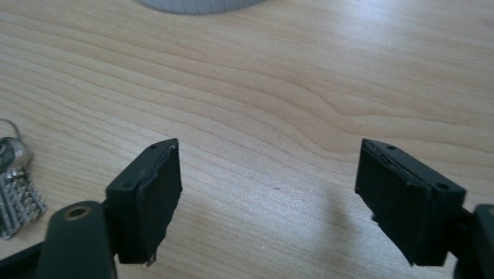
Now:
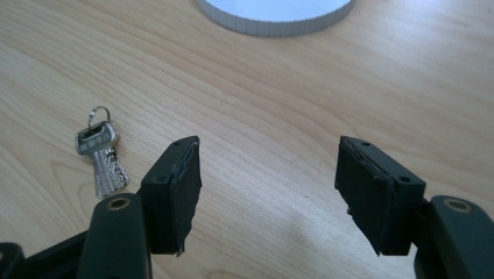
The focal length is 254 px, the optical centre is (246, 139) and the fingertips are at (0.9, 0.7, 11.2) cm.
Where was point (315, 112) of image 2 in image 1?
[275, 86]
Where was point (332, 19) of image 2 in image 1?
out of view
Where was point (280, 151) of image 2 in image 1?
[238, 138]
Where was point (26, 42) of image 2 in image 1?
out of view
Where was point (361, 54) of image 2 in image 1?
[320, 15]
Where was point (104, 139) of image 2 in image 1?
[5, 160]
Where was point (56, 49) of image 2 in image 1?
out of view
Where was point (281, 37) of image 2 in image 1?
[226, 11]
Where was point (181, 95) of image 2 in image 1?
[111, 93]
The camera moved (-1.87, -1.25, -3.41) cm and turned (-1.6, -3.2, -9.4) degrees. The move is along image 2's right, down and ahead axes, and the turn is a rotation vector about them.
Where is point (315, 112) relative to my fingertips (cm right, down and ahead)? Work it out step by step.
Same point in image 1: (275, 86)
Lens distortion: small
Corrected for the turn = (275, 86) rotated by (1.6, 3.2, 9.4) degrees = (299, 85)
Parallax in y = 85 - 112 = -27 px
Pixels from centre = 85 - 139 = -54 px
Depth = (focal length * move down - pixels from centre * move ahead) / parallax = (254 * (-1.25) - (-54) * (-3.41)) / (-27) = (-317.5 - 184.14) / (-27) = -501.64 / (-27) = 18.6 cm
Right of the camera = (x - centre x) * depth / focal length = (315 - 246) * 18.6 / 254 = 5.1 cm
Down from the camera = (y - centre y) * depth / focal length = (112 - 139) * 18.6 / 254 = -2.0 cm
Offset = (right, down, depth) - fingertips = (5.1, -2.0, 18.6) - (0.9, 0.7, 11.2) = (4.2, -2.7, 7.4) cm
Between the fingers? no
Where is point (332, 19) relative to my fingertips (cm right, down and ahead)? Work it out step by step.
Same point in image 1: out of view, so can't triangulate
Depth by eye ~ 22.0 cm
Right of the camera = (x - centre x) * depth / focal length = (332 - 246) * 22.0 / 254 = 7.4 cm
Down from the camera = (y - centre y) * depth / focal length = (19 - 139) * 22.0 / 254 = -10.4 cm
Offset = (right, down, depth) - fingertips = (7.4, -10.4, 22.0) - (0.9, 0.7, 11.2) = (6.5, -11.1, 10.8) cm
Between the fingers? no
